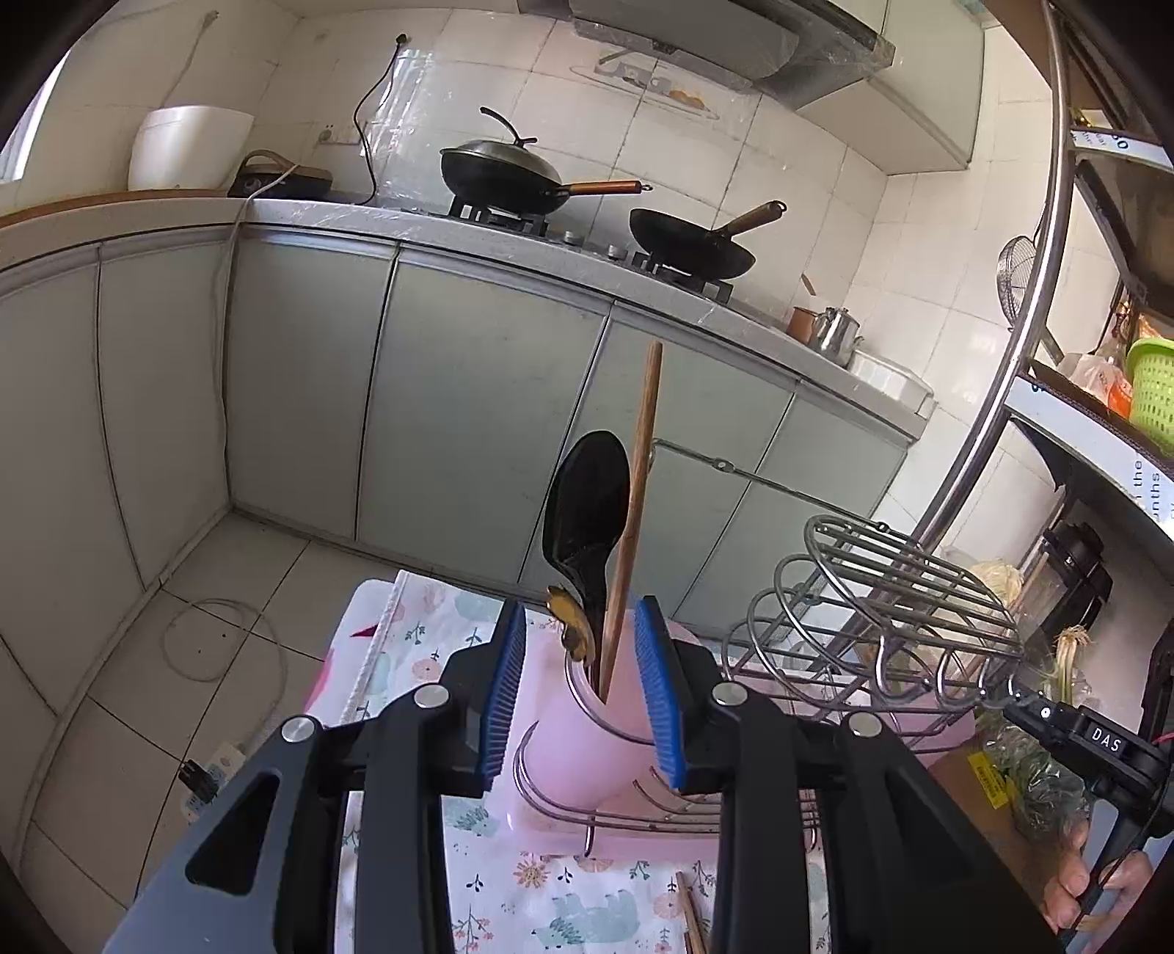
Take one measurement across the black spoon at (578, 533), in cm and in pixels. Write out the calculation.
Physical size ≈ 2.5 cm
Opposite edges: (543, 526), (616, 541)
Size in the image = √((616 − 543)² + (541 − 526)²) = 75 px
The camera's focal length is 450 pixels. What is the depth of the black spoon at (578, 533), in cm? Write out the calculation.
Depth = focal length × physical size ÷ size in the image = 450 × 2.5 ÷ 75 = 15.0 cm
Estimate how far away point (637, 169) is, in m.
1.023
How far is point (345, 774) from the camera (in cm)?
6.3
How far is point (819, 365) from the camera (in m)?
0.766
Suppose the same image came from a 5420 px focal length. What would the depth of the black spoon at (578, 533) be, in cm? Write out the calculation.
Depth = focal length × physical size ÷ size in the image = 5420 × 2.5 ÷ 75 = 180.7 cm
